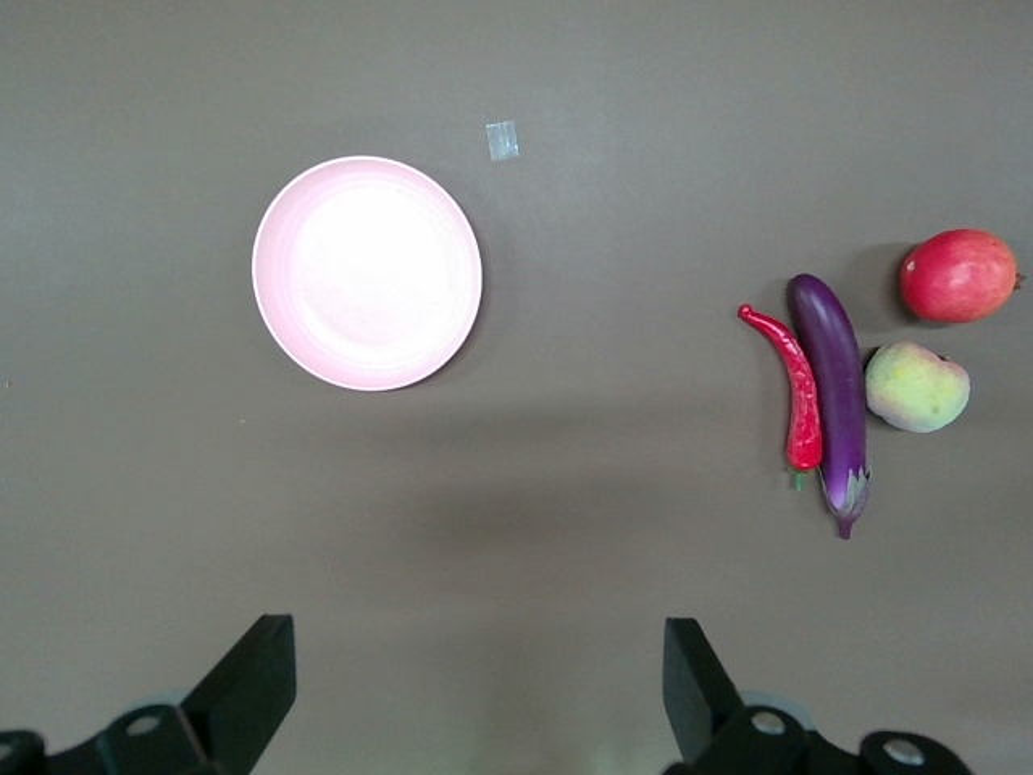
Prompt: Any idea how wide the pink plate @ x=367, y=259 is? [mm] Roughly is fine.
Response: 197 mm

Prompt: How long would a straight line from the eggplant @ x=823, y=326 to the red chili pepper @ x=804, y=423 be? [mm] Roughly is fine.
Response: 87 mm

Prompt: Estimate depth: the red chili pepper @ x=804, y=423. [mm] Roughly is fine.
Response: 554 mm

